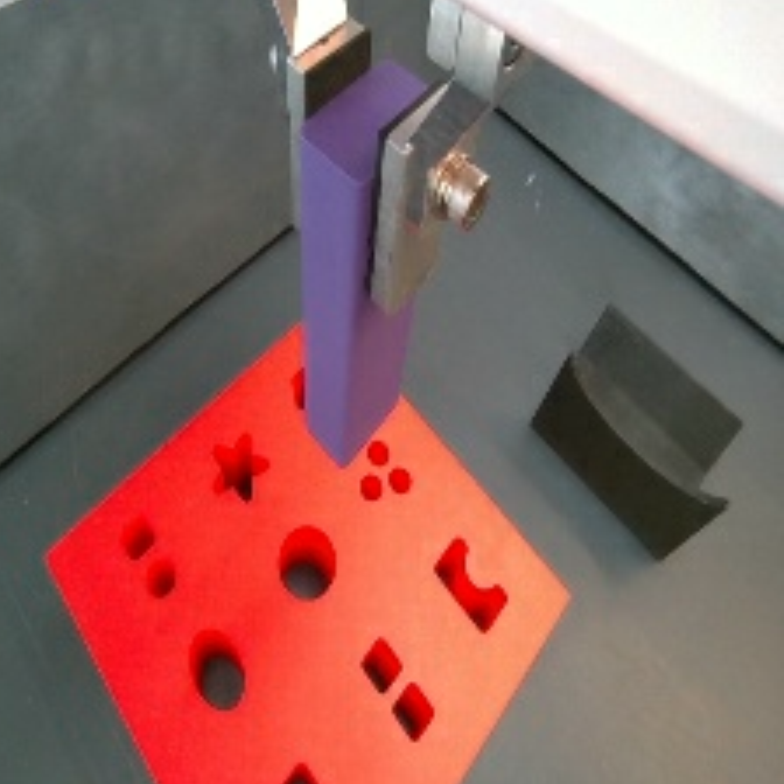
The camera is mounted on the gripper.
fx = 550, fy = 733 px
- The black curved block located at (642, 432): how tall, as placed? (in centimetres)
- about 6.4 centimetres
